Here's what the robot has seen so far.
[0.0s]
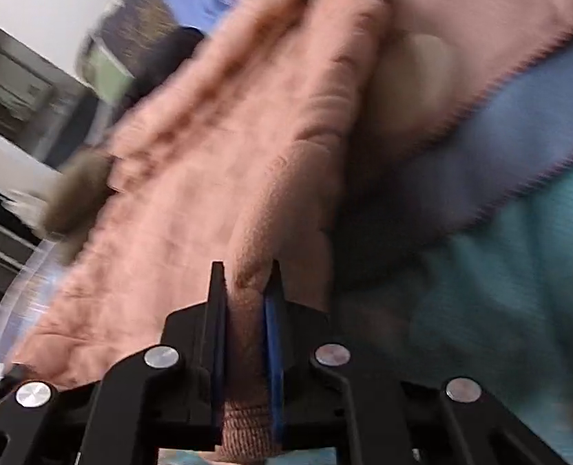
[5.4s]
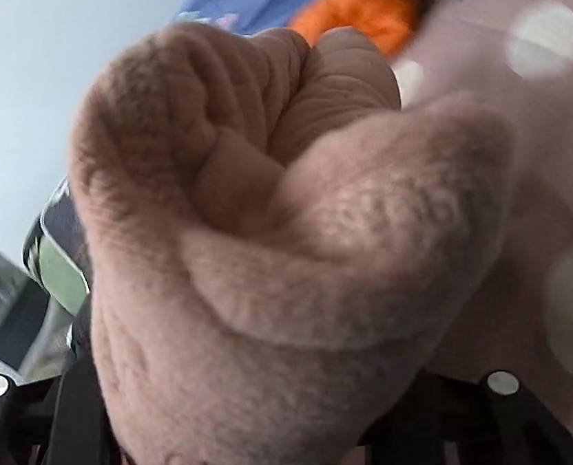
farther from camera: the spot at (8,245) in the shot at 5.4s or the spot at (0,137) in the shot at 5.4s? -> spot at (8,245) in the shot at 5.4s
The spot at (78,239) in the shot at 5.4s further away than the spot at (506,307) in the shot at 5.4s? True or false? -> true
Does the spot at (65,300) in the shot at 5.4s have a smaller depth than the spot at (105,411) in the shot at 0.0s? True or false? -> false
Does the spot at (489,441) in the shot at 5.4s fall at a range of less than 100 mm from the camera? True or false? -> true
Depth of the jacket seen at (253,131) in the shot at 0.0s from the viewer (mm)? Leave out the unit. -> 322
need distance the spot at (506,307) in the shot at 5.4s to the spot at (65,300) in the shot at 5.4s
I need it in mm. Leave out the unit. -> 1905
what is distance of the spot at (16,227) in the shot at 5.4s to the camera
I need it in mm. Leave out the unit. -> 1828
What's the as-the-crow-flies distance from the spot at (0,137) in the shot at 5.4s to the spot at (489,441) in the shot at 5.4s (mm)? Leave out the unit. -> 2061
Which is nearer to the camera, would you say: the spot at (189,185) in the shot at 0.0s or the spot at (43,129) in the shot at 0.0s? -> spot at (189,185) in the shot at 0.0s
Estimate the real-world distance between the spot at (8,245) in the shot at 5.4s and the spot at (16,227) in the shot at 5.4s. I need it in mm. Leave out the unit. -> 157
